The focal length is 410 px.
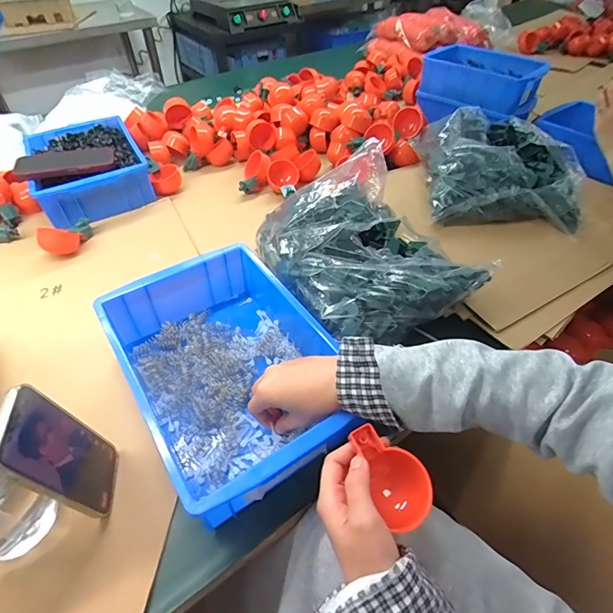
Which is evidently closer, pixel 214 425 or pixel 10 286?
pixel 214 425

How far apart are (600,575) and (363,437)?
462mm

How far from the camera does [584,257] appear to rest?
66.3 cm

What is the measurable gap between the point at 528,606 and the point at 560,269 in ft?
1.578

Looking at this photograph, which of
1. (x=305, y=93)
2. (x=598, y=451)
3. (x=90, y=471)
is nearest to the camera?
(x=598, y=451)

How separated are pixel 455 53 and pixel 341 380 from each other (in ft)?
3.480

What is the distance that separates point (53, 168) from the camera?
0.747 meters

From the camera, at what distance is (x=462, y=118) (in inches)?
31.50

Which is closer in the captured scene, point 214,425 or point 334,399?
point 334,399

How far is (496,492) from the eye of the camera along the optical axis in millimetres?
596

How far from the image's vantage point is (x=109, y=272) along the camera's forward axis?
0.681m

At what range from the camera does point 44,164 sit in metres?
0.759

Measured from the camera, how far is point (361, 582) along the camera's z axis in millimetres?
288

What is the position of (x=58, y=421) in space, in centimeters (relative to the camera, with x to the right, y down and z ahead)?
(-22.2, 10.3, 36.6)

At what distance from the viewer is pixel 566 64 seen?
173.0 centimetres

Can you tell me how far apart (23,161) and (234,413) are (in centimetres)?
66.8

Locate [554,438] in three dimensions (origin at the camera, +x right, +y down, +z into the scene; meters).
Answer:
(0.208, 0.110, 0.342)

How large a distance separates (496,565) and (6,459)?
450mm

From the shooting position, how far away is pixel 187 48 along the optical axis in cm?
242.3

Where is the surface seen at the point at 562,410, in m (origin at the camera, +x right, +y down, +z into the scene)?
(0.210, 0.086, 0.336)

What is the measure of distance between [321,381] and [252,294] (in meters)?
0.251

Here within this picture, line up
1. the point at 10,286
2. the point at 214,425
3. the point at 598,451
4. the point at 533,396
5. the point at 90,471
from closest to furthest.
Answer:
the point at 598,451, the point at 533,396, the point at 90,471, the point at 214,425, the point at 10,286

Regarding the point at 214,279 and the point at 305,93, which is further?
the point at 305,93
